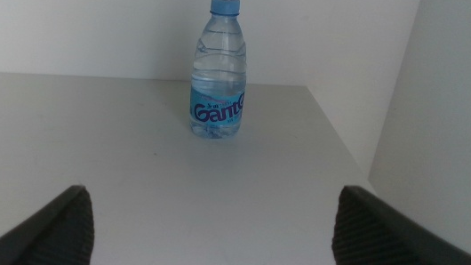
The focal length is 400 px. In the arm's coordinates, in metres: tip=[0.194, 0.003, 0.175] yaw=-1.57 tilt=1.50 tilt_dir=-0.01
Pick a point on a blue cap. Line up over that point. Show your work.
Blue cap: pixel (224, 4)
Spot straight below the gripper: below the image
Offset right in the image ~ 0.027 m
Offset up in the image ~ 0.371 m
Image right, in the arm's axes = (cos(yaw), sin(yaw)) = (cos(-1.57), sin(-1.57)) = (0.001, -1.000)
Image up, in the arm's axes = (-sin(yaw), cos(yaw)) = (1.000, 0.001)
Move = offset right * image right + offset up * image up = 0.027 * (0.001, -1.000) + 0.371 * (1.000, 0.001) = (0.371, -0.027) m
Target = tip + move = (0.194, 0.003) + (0.371, -0.027) = (0.565, -0.024) m
Length of the move = sqrt(0.371**2 + (-0.027)**2) = 0.372 m
Lined up to begin with (within 0.02 m)? 0.372 >= 0.02, so no
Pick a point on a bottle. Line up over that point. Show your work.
Bottle: pixel (219, 61)
Spot straight below the gripper: below the image
Offset right in the image ~ 0.028 m
Offset up in the image ~ 0.354 m
Image right, in the arm's axes = (cos(yaw), sin(yaw)) = (cos(-1.57), sin(-1.57)) = (0.001, -1.000)
Image up, in the arm's axes = (-sin(yaw), cos(yaw)) = (1.000, 0.001)
Move = offset right * image right + offset up * image up = 0.028 * (0.001, -1.000) + 0.354 * (1.000, 0.001) = (0.354, -0.028) m
Target = tip + move = (0.194, 0.003) + (0.354, -0.028) = (0.548, -0.025) m
Length of the move = sqrt(0.354**2 + (-0.028)**2) = 0.355 m
Lined up to begin with (within 0.02 m)? 0.355 >= 0.02, so no
